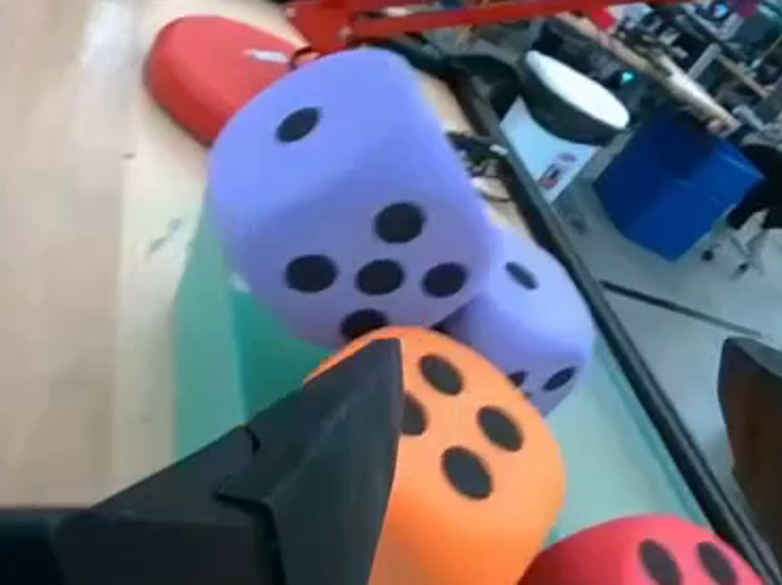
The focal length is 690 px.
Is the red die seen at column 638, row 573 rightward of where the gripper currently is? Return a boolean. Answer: True
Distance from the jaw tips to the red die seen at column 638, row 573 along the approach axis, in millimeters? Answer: Approx. 55 millimeters.
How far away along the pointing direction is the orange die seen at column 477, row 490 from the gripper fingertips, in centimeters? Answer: Approx. 5.4 centimeters.
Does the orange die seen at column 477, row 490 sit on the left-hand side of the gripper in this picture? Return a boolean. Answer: True
